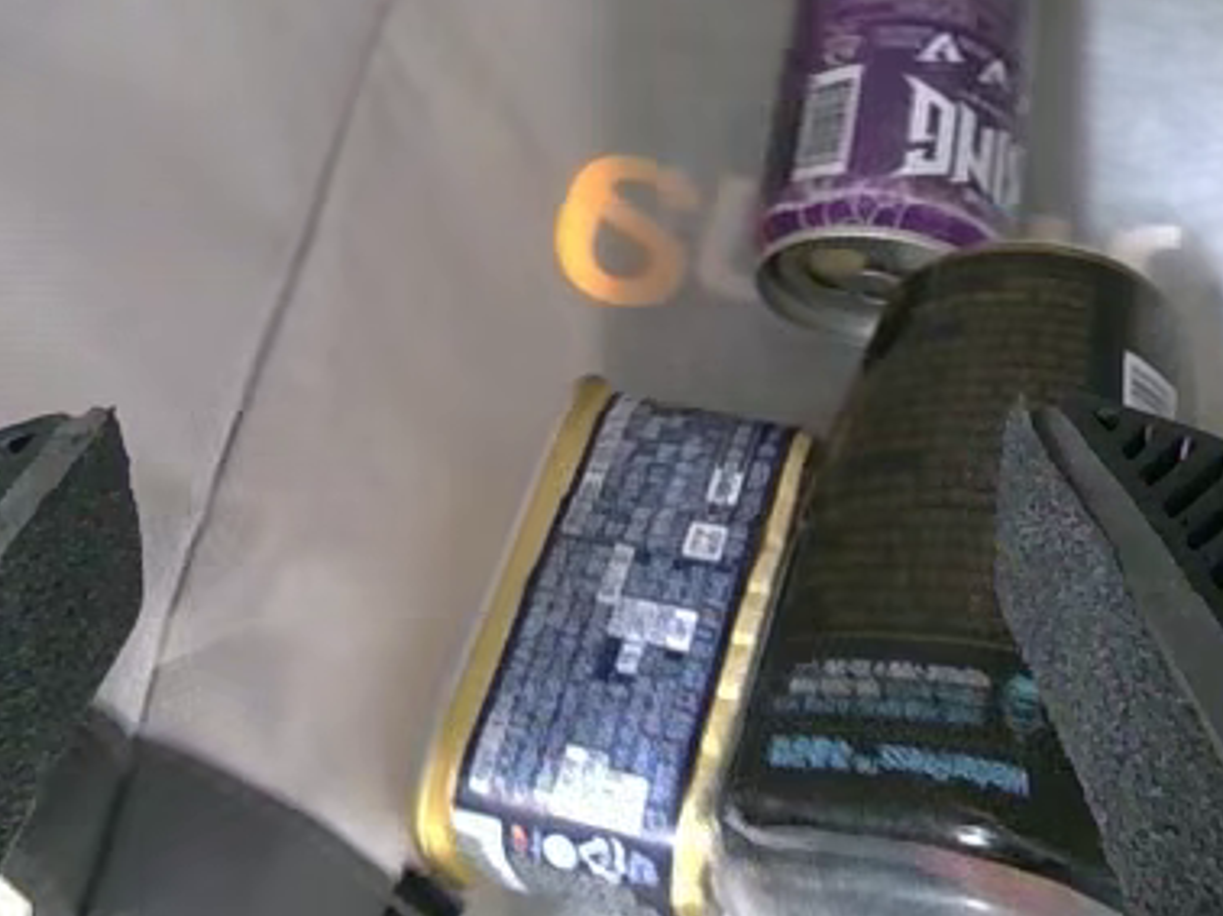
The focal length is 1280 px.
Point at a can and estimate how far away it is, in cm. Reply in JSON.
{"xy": [923, 8], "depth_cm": 26.6}
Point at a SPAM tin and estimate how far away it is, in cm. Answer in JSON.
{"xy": [632, 632], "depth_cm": 22.3}
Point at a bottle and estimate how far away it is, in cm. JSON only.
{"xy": [917, 590], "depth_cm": 20.8}
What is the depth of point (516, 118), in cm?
31.2
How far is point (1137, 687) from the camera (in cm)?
8.5
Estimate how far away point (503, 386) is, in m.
0.275
